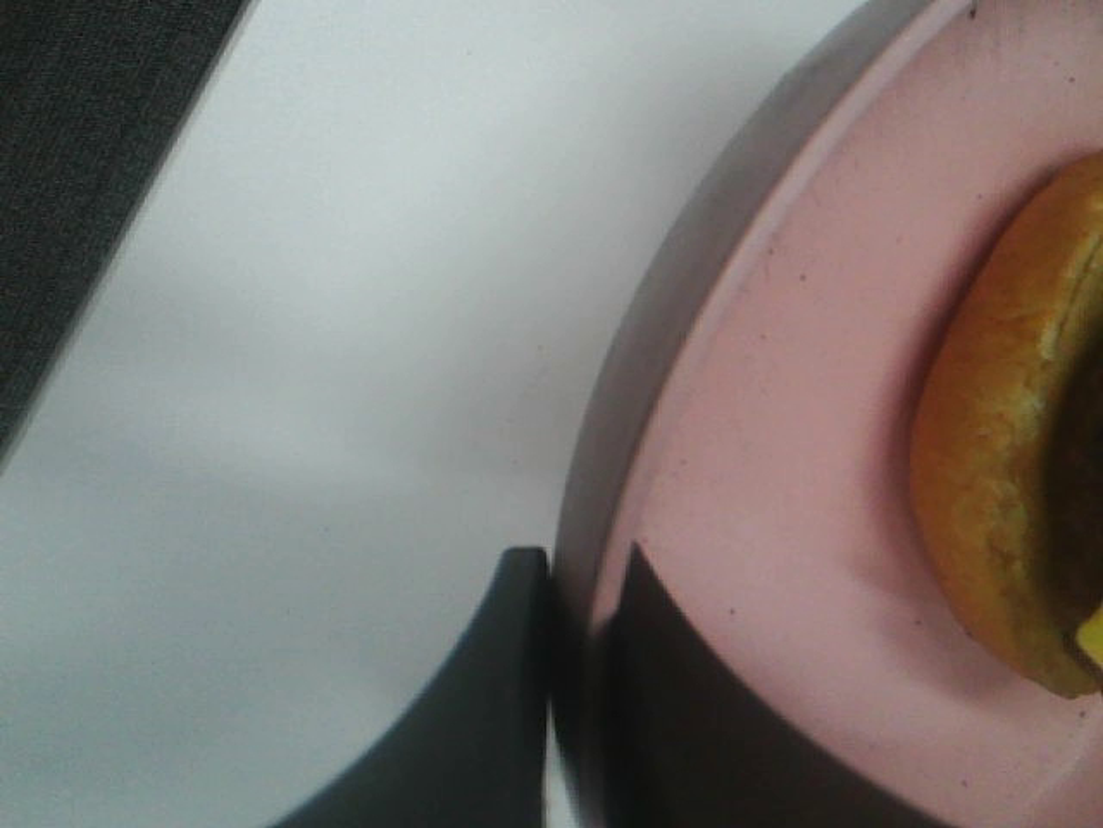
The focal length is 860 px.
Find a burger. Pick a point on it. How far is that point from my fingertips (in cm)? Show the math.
Where the fingertips would meet: at (552, 607), depth ≈ 12.0 cm
Burger: at (1009, 468), depth ≈ 12.7 cm
Ahead = object depth - fingertip depth = 12.7 - 12.0 = 0.7 cm
Right of the fingertips ≈ 6.7 cm
Down from the fingertips ≈ -1.9 cm
Straight-line distance = sqrt(ahead^2 + right^2 + down^2) = sqrt(0.7^2 + 6.7^2 + (-1.9)^2) = 7.0 cm
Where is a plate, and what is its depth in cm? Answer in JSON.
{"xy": [776, 432], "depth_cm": 12.4}
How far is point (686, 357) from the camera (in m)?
0.083
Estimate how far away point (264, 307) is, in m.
0.175
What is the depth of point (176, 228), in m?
0.164
